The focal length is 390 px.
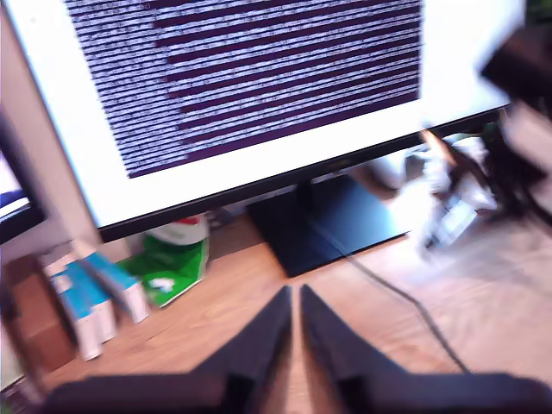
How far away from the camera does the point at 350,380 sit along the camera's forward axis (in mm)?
66

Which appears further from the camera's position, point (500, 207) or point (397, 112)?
point (397, 112)

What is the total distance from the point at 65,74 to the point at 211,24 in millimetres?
135

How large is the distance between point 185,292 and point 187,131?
207mm

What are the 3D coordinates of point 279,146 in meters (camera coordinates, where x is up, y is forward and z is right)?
(0.077, 0.438, -0.008)

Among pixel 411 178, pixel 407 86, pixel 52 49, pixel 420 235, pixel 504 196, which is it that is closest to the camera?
pixel 52 49

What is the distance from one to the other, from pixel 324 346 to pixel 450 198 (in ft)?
1.096

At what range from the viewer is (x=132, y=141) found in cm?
38.0

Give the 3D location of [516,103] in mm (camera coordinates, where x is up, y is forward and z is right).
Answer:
(101, 358, 210)

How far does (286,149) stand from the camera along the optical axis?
44.3 centimetres

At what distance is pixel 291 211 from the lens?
1.966ft

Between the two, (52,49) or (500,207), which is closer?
(52,49)

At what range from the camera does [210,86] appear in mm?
385

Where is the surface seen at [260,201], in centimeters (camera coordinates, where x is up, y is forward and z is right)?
(2.2, 63.6, -4.1)

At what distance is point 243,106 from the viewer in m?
0.405

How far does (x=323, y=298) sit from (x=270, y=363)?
0.378 metres

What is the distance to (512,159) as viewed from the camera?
0.348 metres

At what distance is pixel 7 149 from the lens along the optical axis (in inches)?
15.79

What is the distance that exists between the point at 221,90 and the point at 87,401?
0.370 m

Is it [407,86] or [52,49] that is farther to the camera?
[407,86]

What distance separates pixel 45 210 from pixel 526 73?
49.8 cm

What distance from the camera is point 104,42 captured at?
338mm

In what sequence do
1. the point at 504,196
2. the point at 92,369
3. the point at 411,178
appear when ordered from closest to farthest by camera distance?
1. the point at 504,196
2. the point at 92,369
3. the point at 411,178
